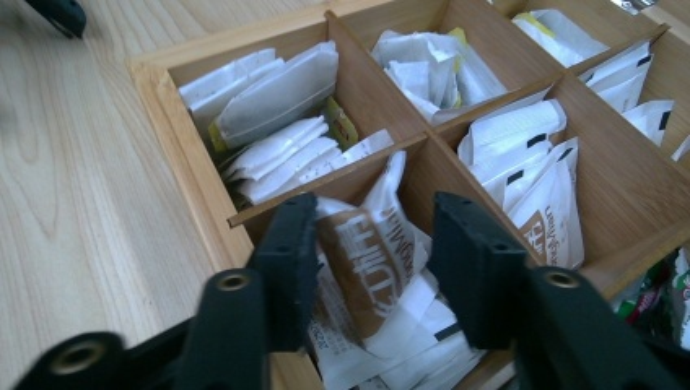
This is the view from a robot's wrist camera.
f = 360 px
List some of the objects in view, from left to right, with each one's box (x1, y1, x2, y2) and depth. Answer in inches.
wooden compartment box: [129, 0, 690, 297]; 5.4 in
white paper packet: [179, 49, 275, 107]; 5.1 in
white paper packet: [215, 41, 338, 148]; 5.6 in
white paper packet: [221, 115, 329, 180]; 5.3 in
white paper packet: [238, 136, 338, 205]; 5.1 in
white paper packet: [317, 151, 433, 356]; 4.1 in
white paper packet: [384, 60, 430, 101]; 6.0 in
white paper packet: [457, 99, 566, 166]; 5.2 in
white paper packet: [457, 46, 508, 106]; 6.6 in
white paper packet: [501, 138, 578, 211]; 5.1 in
white paper packet: [506, 151, 584, 270]; 5.2 in
white paper packet: [513, 10, 609, 67]; 7.6 in
white paper packet: [579, 41, 651, 84]; 6.2 in
white paper packet: [587, 55, 653, 112]; 6.3 in
white paper packet: [622, 101, 674, 146]; 6.8 in
white paper packet: [672, 136, 690, 162]; 6.4 in

